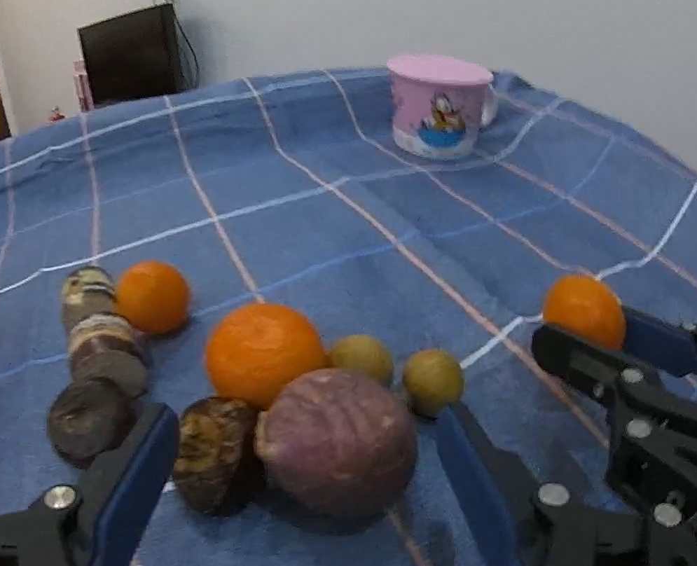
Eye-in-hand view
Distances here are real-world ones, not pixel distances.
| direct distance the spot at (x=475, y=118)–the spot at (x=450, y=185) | 0.09 metres |
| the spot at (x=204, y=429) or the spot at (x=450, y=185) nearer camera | the spot at (x=204, y=429) |
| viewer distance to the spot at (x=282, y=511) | 0.13 metres |
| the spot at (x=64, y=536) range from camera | 0.05 metres |
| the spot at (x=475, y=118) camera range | 0.37 metres |
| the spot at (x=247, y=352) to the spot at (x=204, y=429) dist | 0.03 metres |
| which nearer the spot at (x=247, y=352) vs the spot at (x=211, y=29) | the spot at (x=247, y=352) |
